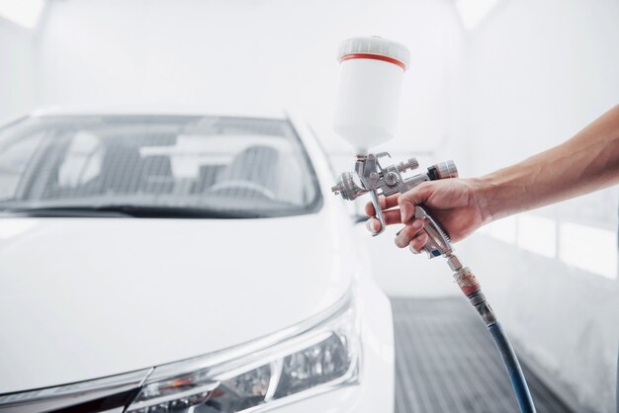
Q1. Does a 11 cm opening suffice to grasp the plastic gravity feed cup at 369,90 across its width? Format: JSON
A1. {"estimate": true}

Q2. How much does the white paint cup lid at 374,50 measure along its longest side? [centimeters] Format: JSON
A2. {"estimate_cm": 9.4}

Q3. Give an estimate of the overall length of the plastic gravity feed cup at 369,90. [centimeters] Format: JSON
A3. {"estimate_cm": 16.1}

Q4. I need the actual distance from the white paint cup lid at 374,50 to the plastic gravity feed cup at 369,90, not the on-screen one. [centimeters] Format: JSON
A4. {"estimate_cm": 5.2}

